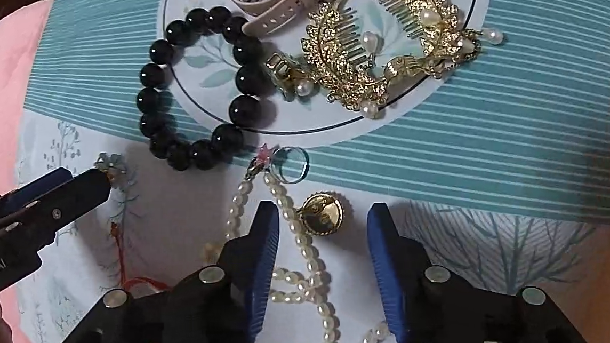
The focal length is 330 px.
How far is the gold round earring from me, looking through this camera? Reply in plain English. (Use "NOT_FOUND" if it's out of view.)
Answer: The depth of the gold round earring is 5.5in.
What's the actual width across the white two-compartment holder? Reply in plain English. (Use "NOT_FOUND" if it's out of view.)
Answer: NOT_FOUND
